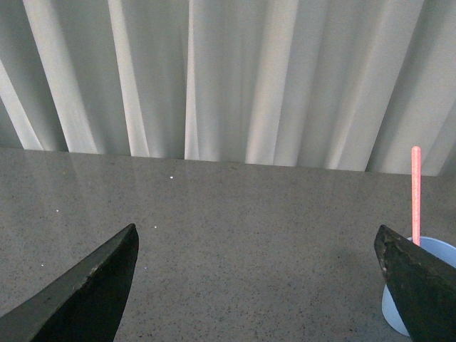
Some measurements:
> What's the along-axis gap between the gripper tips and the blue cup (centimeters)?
Roughly 16.7 centimeters
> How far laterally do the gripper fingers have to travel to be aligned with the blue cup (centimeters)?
Right 24.6 centimeters
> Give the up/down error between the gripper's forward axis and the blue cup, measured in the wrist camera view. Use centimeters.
Down 17.4 centimeters
